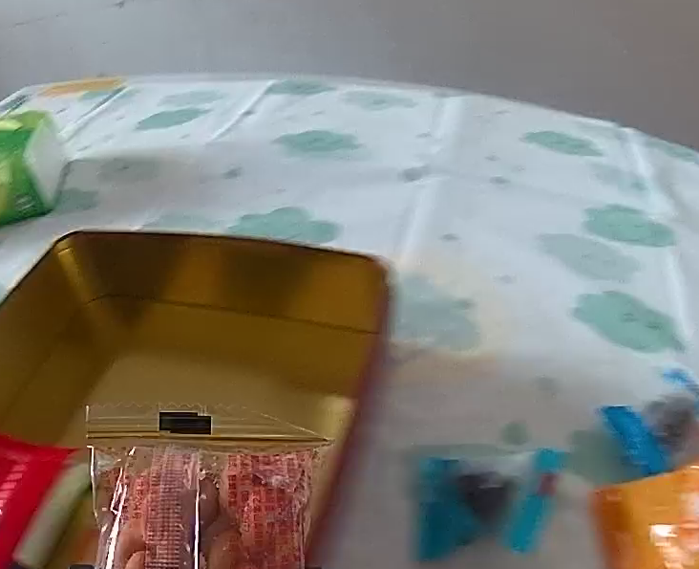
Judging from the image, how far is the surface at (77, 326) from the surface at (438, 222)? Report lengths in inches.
About 8.9in.

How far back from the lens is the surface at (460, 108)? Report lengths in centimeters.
About 51.5cm.

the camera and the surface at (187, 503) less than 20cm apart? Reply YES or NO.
YES.

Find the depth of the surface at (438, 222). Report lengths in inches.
About 14.6in.

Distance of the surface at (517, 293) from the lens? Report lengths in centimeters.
About 31.9cm.

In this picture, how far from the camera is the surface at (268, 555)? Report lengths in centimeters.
About 10.1cm.

